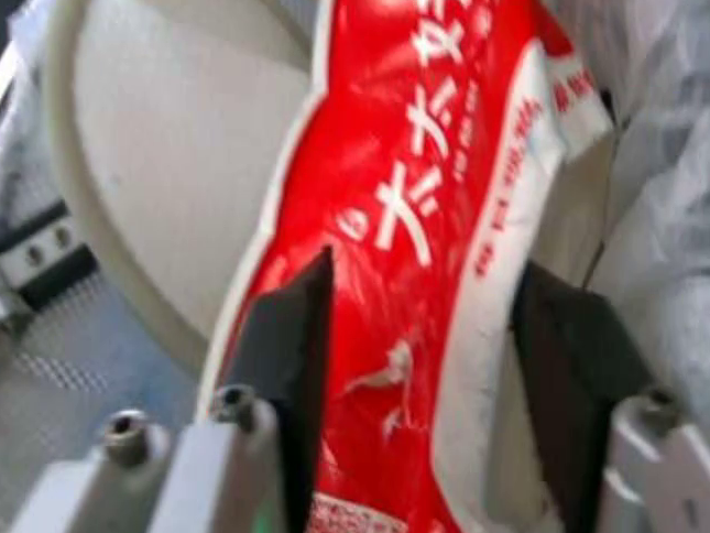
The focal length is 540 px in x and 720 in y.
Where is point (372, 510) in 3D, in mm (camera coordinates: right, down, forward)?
(5, 50, 145)

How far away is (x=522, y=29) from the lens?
0.491 feet

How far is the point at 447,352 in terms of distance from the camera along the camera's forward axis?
0.141 m

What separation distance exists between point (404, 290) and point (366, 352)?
17mm

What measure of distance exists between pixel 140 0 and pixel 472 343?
14.2 centimetres

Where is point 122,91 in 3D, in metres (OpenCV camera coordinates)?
(-0.076, -0.043, 0.183)

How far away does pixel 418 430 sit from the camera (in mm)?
143

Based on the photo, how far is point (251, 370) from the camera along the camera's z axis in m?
0.091

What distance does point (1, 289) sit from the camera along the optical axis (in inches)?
7.37

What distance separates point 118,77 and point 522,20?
12.9 cm

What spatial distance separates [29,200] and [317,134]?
11.4 centimetres

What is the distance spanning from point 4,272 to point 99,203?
0.045 meters

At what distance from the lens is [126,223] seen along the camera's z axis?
180 mm

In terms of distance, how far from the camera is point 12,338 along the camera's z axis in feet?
0.629

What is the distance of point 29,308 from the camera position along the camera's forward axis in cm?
19.7

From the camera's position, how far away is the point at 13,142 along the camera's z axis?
0.204 metres

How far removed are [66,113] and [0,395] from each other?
0.081 meters

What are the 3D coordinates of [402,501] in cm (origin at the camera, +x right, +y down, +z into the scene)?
(1.3, 4.8, 14.3)
